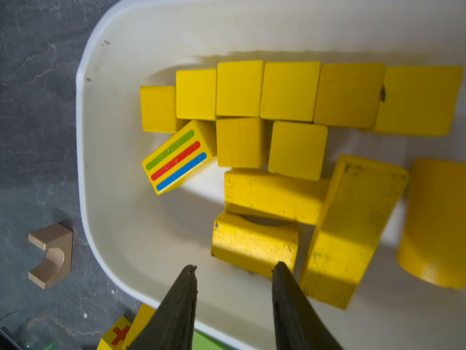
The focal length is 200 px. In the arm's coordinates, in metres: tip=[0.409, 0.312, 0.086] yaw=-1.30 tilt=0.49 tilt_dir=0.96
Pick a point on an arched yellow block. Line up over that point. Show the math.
Arched yellow block: pixel (254, 242)
Going straight down, the gripper lands at: (252, 243)
Gap right in the image ~ 0.001 m
Gap up in the image ~ 0.000 m
Image right, in the arm's axes = (cos(yaw), sin(yaw)) = (cos(-1.30), sin(-1.30)) = (0.267, -0.964)
Image up, in the arm's axes = (-sin(yaw), cos(yaw)) = (0.964, 0.267)
Move = gap right * image right + gap up * image up = 0.001 * (0.267, -0.964) + 0.000 * (0.964, 0.267) = (0.000, -0.001) m
Target = tip + move = (0.409, 0.312) + (0.000, -0.001) = (0.409, 0.311) m
Length of the move = sqrt(0.000**2 + (-0.001)**2) = 0.001 m
Lined up before moving (within 0.02 m)? 0.001 < 0.02, so yes
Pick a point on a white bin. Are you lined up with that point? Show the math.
White bin: pixel (84, 152)
Going straight down, the gripper lands at: (252, 243)
Gap right in the image ~ -0.112 m
Gap up in the image ~ 0.057 m
Image right, in the arm's axes = (cos(yaw), sin(yaw)) = (cos(-1.30), sin(-1.30)) = (0.267, -0.964)
Image up, in the arm's axes = (-sin(yaw), cos(yaw)) = (0.964, 0.267)
Move = gap right * image right + gap up * image up = -0.112 * (0.267, -0.964) + 0.057 * (0.964, 0.267) = (0.025, 0.123) m
Target = tip + move = (0.409, 0.312) + (0.025, 0.123) = (0.434, 0.435) m
Length of the move = sqrt(0.025**2 + 0.123**2) = 0.126 m
Lined up (within 0.02 m)? 0.126 >= 0.02, so no
